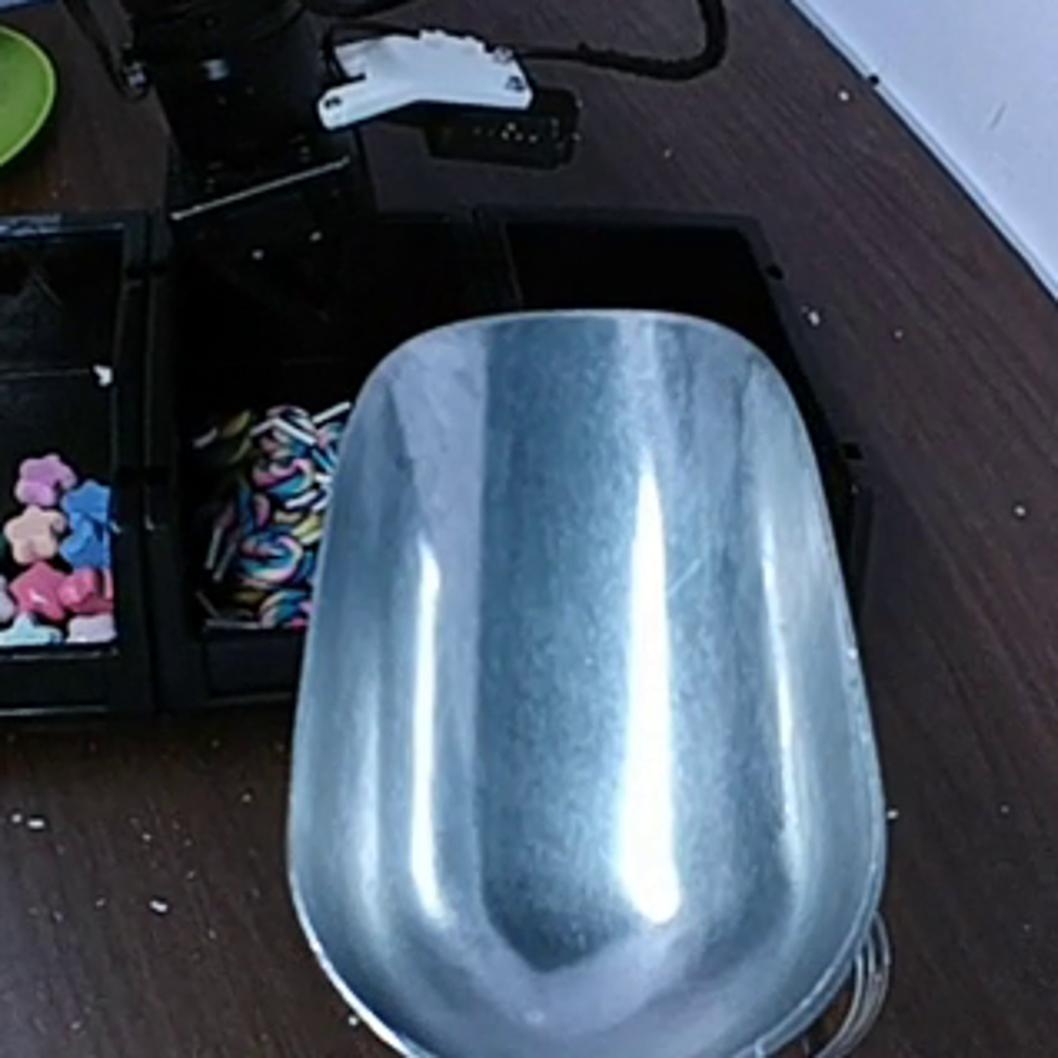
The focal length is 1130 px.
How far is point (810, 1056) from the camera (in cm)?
35.9
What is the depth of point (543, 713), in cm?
12.4
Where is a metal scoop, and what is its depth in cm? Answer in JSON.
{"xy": [593, 796], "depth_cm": 11.9}
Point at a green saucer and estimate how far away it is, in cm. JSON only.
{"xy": [8, 74], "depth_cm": 49.2}
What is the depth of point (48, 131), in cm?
49.5
